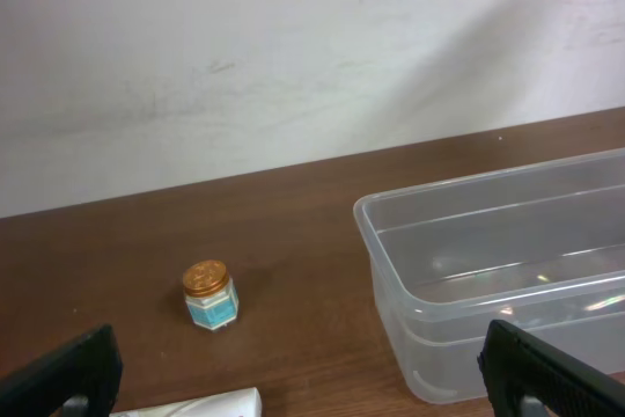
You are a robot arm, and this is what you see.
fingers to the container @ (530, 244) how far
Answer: Estimated at 32.1 cm.
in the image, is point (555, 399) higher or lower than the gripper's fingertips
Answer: In the image, point (555, 399) appears lower than the gripper's fingertips.
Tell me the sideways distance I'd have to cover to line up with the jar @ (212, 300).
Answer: Approximately 7.7 cm to the left.
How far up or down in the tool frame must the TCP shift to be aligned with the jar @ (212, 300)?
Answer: The gripper's vertical error to the jar @ (212, 300), expressed in its own frame, is 13.5 cm down.
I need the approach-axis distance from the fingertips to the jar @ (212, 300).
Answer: 17.8 cm.
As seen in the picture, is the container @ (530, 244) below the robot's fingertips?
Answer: No.
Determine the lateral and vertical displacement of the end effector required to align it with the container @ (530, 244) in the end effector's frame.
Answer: You'd move 20.6 cm to the right and 10.7 cm down.
